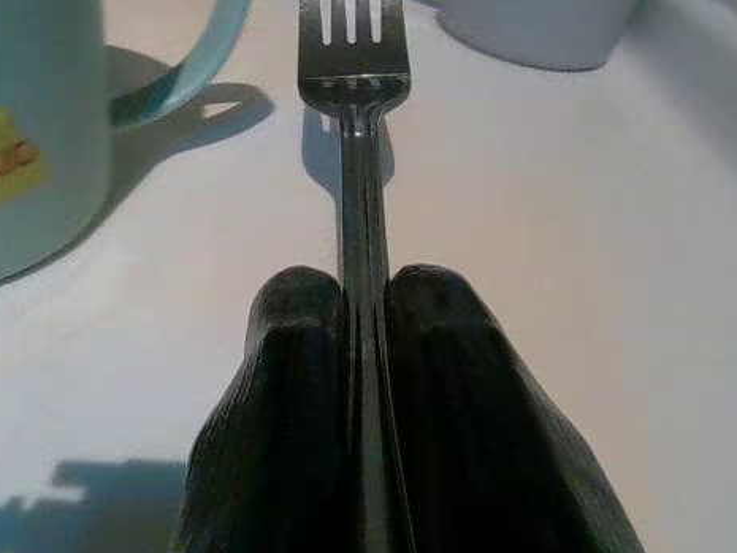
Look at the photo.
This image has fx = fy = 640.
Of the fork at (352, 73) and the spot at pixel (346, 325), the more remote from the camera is the fork at (352, 73).
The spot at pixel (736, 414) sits 134 millimetres from the camera.
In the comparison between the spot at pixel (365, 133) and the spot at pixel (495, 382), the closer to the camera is the spot at pixel (495, 382).
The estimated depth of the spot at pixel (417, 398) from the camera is 74 millimetres.
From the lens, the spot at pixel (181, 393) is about 109 millimetres away.
